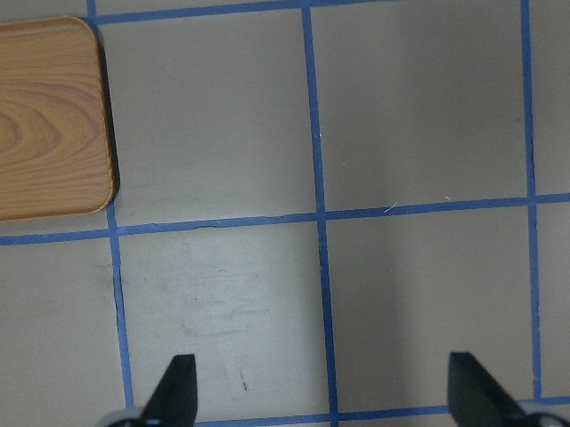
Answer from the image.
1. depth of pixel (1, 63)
467 mm
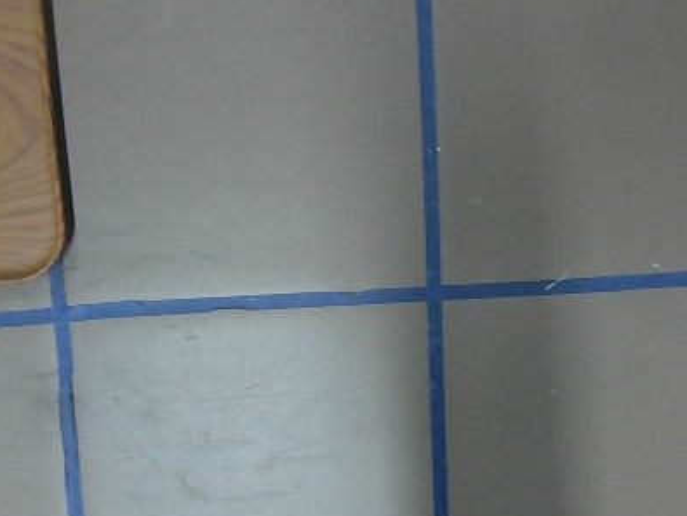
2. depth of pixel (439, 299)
523 mm
